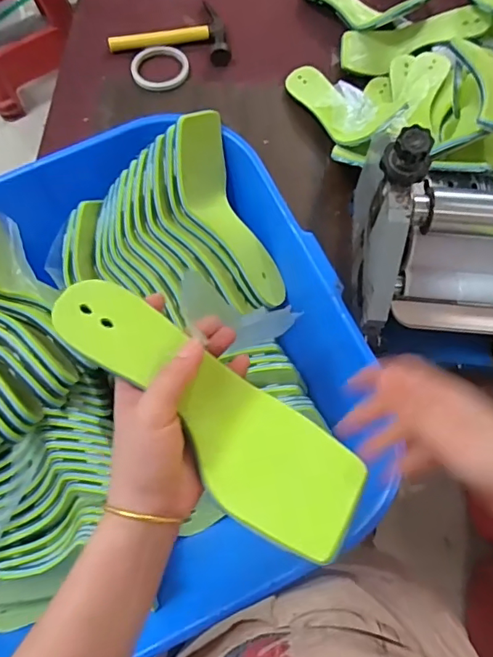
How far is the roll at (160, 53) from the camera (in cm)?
82.5
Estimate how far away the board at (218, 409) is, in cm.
31.4
